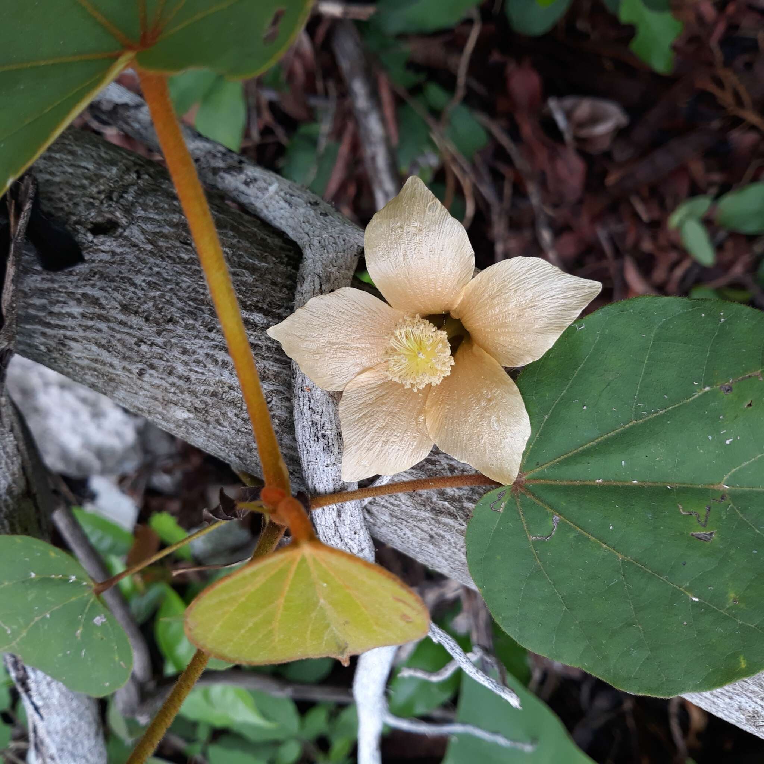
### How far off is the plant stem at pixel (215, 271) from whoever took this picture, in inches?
Close to 9.2 inches.

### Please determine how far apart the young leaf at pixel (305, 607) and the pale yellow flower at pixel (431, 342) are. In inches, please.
That's roughly 3.2 inches.

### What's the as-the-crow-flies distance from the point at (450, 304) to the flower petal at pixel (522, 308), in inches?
They're about 1.0 inches apart.

